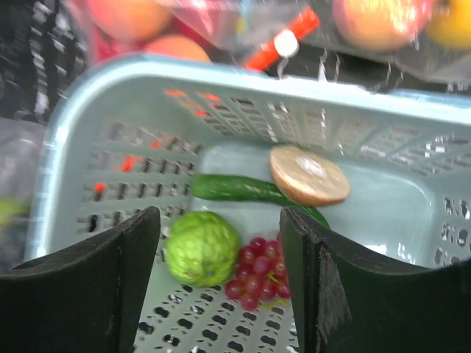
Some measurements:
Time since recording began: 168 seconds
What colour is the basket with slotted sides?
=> The basket is a pale grey.
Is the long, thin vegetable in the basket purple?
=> No, the long, thin vegetable in the basket is dark green.
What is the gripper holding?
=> The gripper does not appear to be holding anything; its two black fingers are apart.
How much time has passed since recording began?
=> 168 seconds have passed since recording began.
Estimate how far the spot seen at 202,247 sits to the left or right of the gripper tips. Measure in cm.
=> Probably 2.1 cm left.
